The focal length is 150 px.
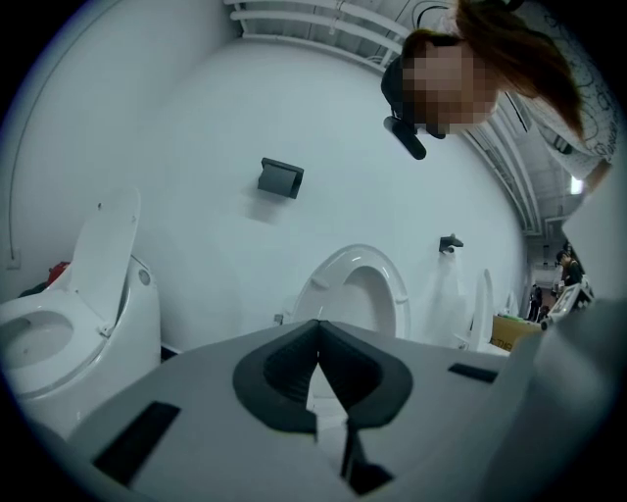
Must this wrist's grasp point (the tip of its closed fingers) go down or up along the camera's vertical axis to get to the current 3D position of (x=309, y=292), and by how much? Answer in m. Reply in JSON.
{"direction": "down", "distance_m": 0.045}

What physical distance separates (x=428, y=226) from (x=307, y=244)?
0.777 metres

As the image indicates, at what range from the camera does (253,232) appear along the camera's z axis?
60.4cm

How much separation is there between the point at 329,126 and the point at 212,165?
2.136 ft

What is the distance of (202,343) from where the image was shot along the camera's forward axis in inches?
21.09

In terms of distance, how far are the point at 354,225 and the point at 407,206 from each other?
0.380 meters

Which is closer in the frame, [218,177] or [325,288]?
[325,288]

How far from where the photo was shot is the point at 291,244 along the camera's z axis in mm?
633

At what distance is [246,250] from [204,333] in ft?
1.486

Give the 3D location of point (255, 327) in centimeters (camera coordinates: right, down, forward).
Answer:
(-26.5, 34.5, 58.9)

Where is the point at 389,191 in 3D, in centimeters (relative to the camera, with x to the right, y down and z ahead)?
(41.4, -32.7, 74.1)

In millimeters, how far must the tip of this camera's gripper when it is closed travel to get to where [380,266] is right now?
337

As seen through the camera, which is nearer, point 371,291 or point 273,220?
point 371,291

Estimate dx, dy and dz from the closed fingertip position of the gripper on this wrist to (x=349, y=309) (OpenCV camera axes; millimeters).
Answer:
(88, 112, 283)

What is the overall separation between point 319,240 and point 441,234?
854mm

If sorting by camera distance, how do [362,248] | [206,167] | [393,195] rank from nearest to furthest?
[362,248] < [206,167] < [393,195]

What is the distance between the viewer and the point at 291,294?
625 mm

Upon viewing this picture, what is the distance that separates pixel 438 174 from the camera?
0.847 meters

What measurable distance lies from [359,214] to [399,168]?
0.445 metres

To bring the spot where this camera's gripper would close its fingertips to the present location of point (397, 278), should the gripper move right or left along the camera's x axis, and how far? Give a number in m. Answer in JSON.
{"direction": "right", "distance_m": 0.237}

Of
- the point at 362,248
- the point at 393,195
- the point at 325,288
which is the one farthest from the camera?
the point at 393,195

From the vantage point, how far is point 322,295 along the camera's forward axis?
13.52 inches

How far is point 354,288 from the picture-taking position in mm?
408

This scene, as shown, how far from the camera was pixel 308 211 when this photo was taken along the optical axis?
652 mm

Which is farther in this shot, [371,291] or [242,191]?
[242,191]

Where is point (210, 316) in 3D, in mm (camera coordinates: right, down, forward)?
(-471, 296, 553)

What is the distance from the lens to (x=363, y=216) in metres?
0.703
